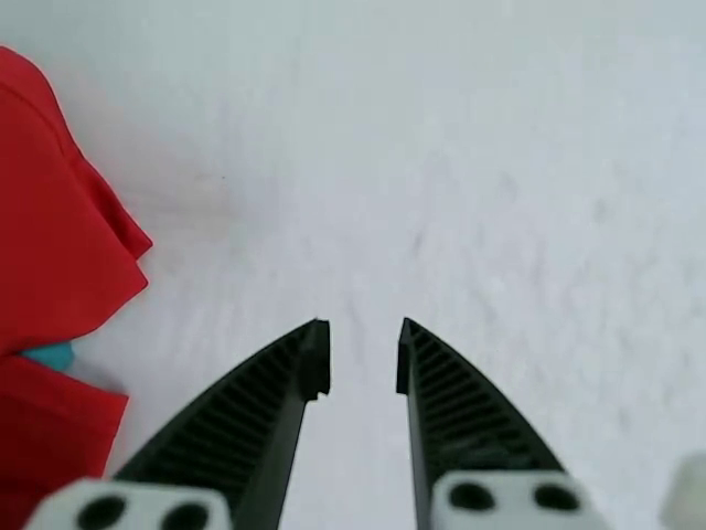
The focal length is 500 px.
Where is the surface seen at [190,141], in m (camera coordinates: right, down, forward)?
(-0.067, -0.051, 0.207)

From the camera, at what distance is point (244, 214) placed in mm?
207

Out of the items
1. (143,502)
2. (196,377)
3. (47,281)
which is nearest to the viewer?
(143,502)

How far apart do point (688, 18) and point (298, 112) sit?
6.78 inches

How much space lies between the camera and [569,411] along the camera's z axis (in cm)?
20.5

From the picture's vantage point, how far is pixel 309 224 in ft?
0.678

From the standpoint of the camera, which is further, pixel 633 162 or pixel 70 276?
pixel 633 162

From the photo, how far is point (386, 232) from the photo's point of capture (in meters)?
0.207

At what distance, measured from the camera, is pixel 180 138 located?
20.7 cm

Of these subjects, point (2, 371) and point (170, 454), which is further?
point (2, 371)

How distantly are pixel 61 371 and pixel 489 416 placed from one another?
176 millimetres

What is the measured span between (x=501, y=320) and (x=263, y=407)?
0.133 meters

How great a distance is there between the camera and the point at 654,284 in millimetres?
207

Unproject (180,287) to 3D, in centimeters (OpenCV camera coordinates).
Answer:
(-7.1, 1.0, 20.5)

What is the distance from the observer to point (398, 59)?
21.0 centimetres

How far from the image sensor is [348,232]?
20.7 cm

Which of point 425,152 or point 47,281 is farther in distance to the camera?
point 425,152

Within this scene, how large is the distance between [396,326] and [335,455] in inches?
2.28

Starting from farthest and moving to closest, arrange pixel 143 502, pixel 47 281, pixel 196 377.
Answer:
1. pixel 196 377
2. pixel 47 281
3. pixel 143 502

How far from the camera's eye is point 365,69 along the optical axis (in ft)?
0.687

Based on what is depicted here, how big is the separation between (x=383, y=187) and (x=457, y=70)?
5.8 cm

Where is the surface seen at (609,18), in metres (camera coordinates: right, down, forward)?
(0.109, -0.104, 0.212)

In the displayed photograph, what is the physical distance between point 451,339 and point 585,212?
0.077 meters
